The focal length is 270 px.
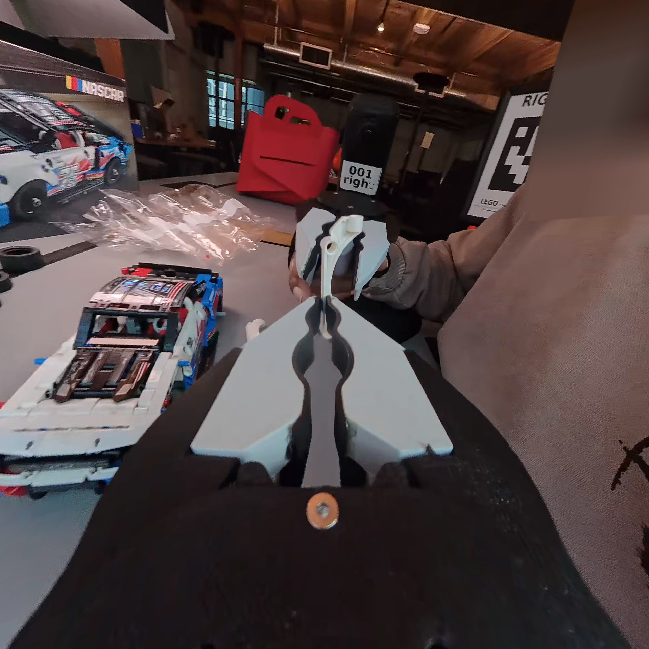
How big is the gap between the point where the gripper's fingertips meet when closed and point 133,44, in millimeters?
5224

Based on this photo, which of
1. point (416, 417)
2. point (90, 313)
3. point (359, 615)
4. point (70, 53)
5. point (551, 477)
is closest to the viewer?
point (359, 615)

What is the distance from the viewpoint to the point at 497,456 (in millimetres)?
63

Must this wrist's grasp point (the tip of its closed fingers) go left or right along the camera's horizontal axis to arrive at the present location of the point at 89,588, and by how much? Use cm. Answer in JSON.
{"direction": "left", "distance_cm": 3.8}

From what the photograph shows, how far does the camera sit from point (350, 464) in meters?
0.225

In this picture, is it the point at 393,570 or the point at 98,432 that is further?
the point at 98,432

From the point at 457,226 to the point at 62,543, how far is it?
1262 mm

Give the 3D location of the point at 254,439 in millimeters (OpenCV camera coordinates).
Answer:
(-17, 28, 66)

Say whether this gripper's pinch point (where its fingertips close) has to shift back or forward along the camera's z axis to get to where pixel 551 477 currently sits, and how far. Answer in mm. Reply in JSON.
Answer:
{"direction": "forward", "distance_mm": 35}

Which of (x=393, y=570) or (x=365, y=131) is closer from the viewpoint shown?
(x=393, y=570)

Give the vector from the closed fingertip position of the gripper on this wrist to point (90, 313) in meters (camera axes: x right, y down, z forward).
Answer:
(-0.196, 0.005, 0.076)

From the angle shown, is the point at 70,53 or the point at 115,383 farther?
the point at 70,53

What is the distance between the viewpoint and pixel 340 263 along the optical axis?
0.268m

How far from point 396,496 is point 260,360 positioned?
0.056 meters

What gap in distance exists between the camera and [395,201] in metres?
4.531

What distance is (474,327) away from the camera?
30.3 cm

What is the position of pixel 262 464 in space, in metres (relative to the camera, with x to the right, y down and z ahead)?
(-0.014, 0.031, 0.061)

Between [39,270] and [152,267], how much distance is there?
0.186 m

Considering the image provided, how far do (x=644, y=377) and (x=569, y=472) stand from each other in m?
0.074

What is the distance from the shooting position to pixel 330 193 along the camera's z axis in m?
0.283

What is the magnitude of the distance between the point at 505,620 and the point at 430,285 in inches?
16.03

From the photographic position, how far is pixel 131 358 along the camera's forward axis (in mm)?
215

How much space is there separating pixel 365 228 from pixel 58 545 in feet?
0.943

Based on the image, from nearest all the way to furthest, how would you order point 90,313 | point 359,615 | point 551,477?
point 359,615 < point 551,477 < point 90,313

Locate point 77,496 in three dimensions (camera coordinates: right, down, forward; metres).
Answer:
(-0.158, 0.110, 0.174)

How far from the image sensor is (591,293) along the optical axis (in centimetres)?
20.7

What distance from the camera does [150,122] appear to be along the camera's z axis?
2.514 meters
